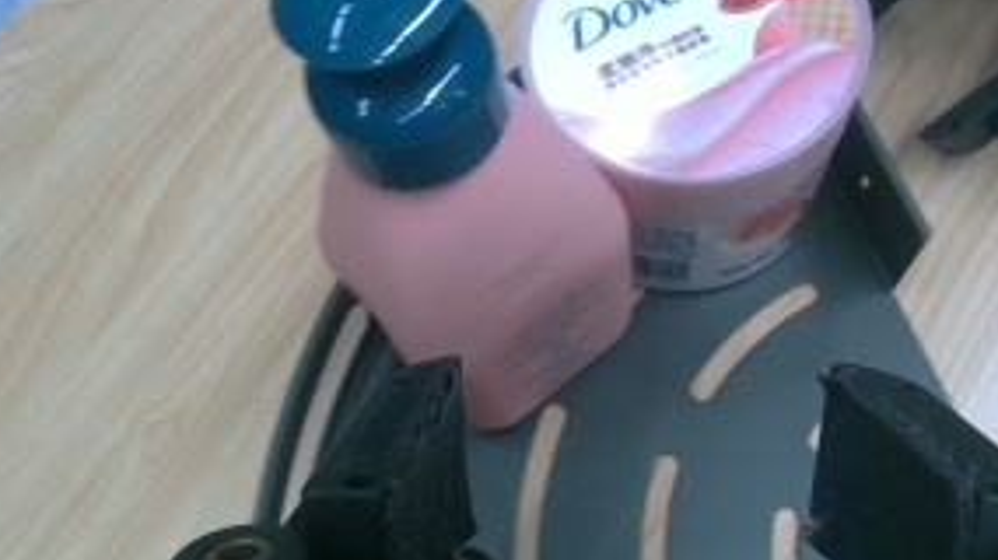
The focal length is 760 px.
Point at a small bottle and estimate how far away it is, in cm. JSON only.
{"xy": [474, 236], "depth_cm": 16.3}
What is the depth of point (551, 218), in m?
0.17
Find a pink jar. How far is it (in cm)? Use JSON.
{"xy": [691, 71], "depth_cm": 20.5}
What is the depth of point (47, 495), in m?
0.27
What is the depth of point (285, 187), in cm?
29.4
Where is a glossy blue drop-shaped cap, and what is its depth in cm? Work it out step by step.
Pixel: (355, 19)
Endpoints: (278, 22), (449, 22)
Apparent span = 449 - 278 = 171 px
Physical span ~ 3.1 cm
Distance from the camera = focal length * physical span / apparent span = 760 * 3.1 / 171 = 13.8 cm
